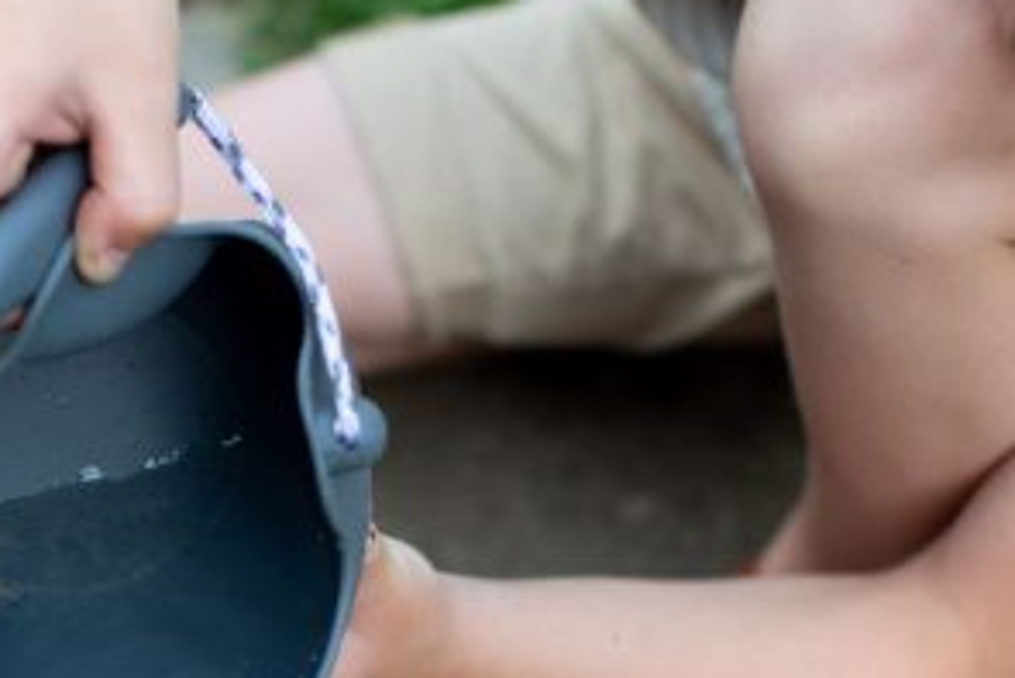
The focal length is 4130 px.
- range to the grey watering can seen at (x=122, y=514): 1.05 meters.
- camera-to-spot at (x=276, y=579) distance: 1.05 meters.
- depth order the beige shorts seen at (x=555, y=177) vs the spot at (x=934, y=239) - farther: The beige shorts seen at (x=555, y=177).
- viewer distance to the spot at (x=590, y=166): 1.39 meters.
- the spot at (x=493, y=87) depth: 1.41 meters.
